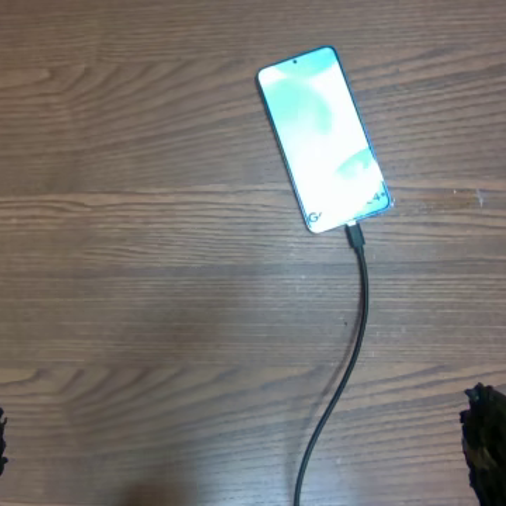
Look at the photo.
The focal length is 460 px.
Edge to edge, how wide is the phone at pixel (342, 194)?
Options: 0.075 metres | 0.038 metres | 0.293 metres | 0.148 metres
0.075 metres
